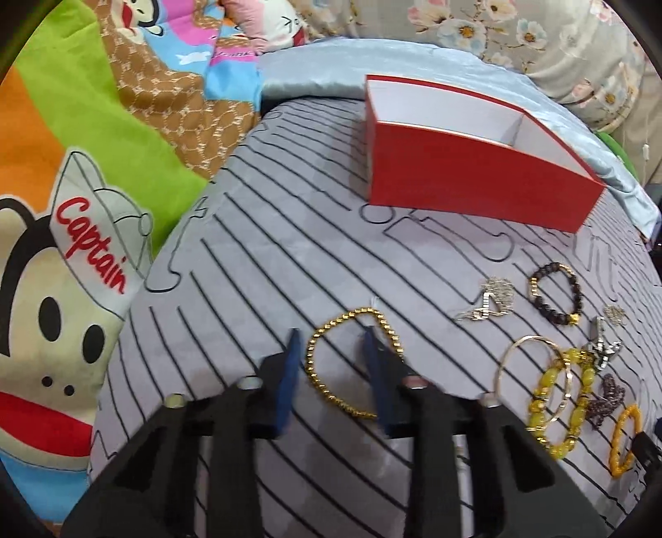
Measured from the camera, the red box at pixel (476, 165) is 13.9 cm away.
The camera sees the grey striped sheet at pixel (268, 257) at a depth of 15.3 cm.
Seen from the camera, the surface at (470, 200) lies at a depth of 16.5 cm.
The distance between the lens and the surface at (208, 247) is 15.8 cm.
The camera is separated from the surface at (398, 93) by 24.8 cm.
